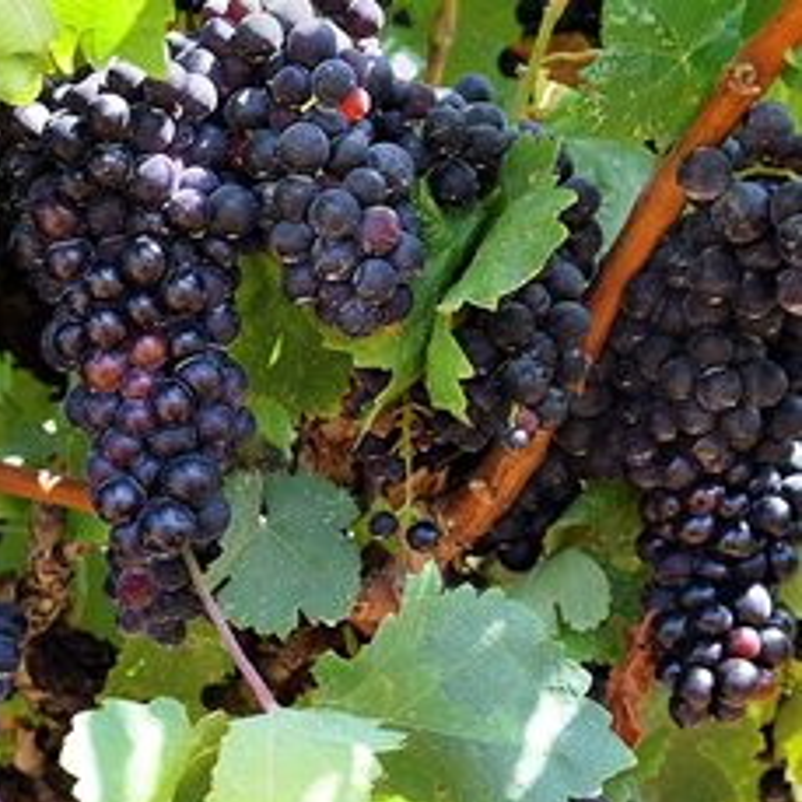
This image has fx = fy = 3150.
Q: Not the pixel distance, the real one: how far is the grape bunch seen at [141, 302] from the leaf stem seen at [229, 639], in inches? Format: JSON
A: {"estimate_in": 4.9}
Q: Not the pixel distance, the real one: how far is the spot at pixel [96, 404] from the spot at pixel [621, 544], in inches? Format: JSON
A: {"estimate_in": 9.7}
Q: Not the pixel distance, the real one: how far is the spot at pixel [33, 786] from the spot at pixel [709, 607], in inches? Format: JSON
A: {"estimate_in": 14.5}
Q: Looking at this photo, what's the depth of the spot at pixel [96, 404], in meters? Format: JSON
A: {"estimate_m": 1.027}
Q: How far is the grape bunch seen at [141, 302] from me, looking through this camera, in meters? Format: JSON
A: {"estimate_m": 1.020}
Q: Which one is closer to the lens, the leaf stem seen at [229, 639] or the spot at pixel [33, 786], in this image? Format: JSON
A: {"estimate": "leaf stem seen at [229, 639]"}
